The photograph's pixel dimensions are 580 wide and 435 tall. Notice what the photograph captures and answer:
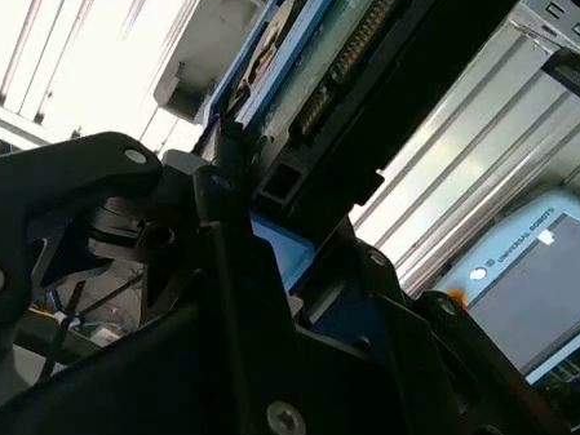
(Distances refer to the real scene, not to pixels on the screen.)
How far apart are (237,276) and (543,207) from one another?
0.551m

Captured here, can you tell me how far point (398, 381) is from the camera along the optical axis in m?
0.086

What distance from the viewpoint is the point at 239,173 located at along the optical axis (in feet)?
0.421

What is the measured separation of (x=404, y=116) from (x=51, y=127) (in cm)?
48.0

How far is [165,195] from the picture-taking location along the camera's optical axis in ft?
0.368

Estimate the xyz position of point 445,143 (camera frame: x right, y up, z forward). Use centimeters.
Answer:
(16.1, 7.7, 55.2)

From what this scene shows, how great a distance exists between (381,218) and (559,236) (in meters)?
0.193

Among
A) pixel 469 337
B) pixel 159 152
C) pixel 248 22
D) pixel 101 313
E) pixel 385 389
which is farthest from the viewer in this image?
pixel 101 313

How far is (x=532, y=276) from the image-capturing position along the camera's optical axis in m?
0.623

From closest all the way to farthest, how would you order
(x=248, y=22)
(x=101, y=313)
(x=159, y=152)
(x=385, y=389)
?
1. (x=385, y=389)
2. (x=248, y=22)
3. (x=159, y=152)
4. (x=101, y=313)

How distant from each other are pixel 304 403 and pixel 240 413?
0.010m

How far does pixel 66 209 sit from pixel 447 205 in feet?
1.818

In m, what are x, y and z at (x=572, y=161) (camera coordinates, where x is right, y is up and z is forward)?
(0.301, 0.060, 0.577)

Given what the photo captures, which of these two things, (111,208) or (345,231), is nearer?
(111,208)

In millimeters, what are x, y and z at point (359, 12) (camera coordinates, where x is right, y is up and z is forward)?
(15, 45, 114)

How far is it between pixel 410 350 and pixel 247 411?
0.131 ft

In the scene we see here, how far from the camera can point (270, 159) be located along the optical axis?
4.90 inches

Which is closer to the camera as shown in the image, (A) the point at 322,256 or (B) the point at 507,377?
(B) the point at 507,377

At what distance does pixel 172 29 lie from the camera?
46.1 centimetres

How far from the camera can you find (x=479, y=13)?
0.104 m

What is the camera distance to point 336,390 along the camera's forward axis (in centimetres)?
8.3

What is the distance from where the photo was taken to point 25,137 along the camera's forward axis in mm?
508

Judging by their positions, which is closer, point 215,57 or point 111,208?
point 111,208
